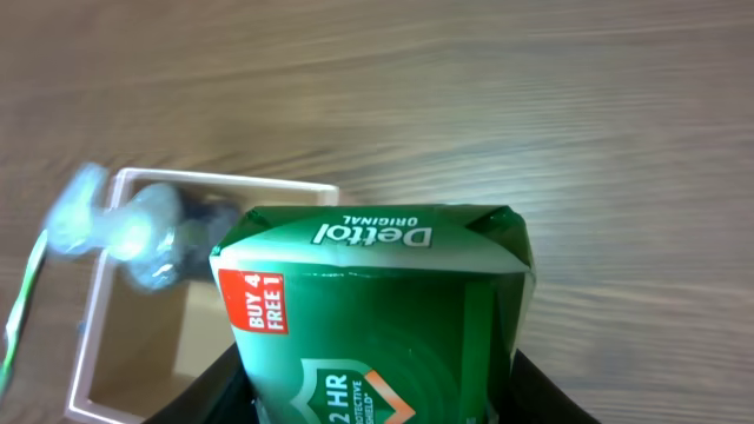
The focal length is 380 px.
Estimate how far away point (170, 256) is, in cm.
28.1
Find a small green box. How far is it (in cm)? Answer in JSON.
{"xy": [378, 292], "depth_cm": 6.0}
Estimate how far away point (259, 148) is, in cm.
39.2
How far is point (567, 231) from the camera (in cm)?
31.0
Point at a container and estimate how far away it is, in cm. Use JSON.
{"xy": [156, 336], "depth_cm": 34.9}
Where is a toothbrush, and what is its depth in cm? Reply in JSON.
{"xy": [38, 257], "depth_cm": 44.0}
